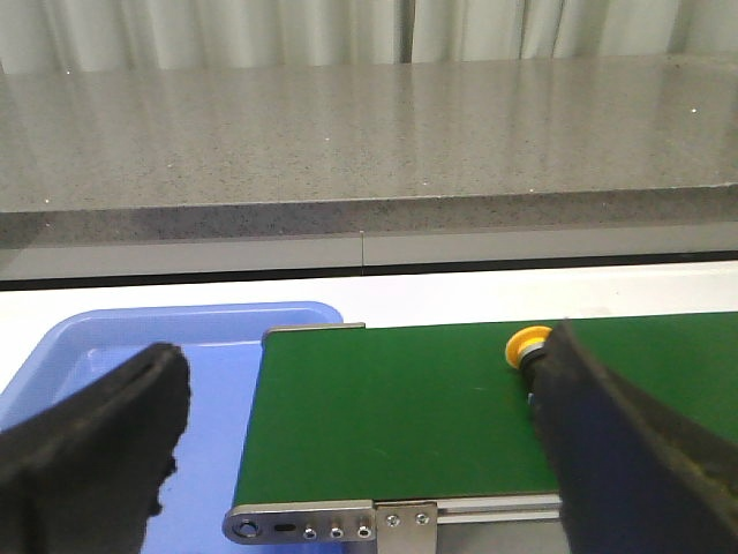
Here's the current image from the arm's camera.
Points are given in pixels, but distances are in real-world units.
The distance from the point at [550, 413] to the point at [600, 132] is 726 mm.
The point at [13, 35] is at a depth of 1092 mm.
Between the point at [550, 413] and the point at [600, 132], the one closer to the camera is the point at [550, 413].
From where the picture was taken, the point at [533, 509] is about 315 mm away.
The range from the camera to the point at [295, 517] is 304 mm.
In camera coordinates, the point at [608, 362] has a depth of 397 mm.
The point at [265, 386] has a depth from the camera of 391 mm.
